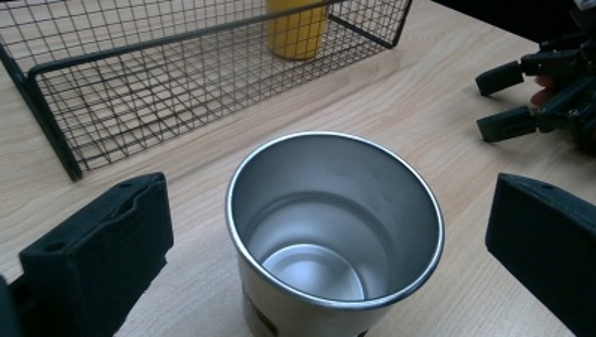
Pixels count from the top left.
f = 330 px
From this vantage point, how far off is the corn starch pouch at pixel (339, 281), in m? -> No corn starch pouch in view
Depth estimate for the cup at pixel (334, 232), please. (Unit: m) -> Approx. 0.180 metres
